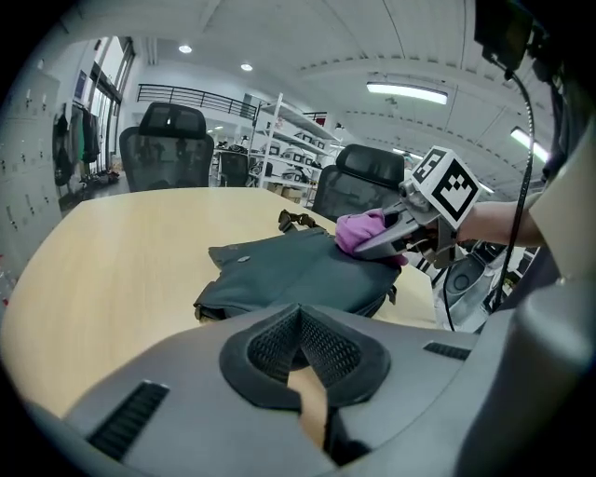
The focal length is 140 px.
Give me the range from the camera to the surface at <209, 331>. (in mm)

I'd estimate 64 millimeters.

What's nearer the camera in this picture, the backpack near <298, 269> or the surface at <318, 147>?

Going with the backpack near <298, 269>.

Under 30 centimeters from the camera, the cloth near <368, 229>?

yep

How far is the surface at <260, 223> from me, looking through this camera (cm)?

About 43.0 centimeters from the camera.

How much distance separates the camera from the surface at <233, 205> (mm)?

Depth: 513 millimeters.

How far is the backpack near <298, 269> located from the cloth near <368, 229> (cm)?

I'd say 12.3 centimeters.

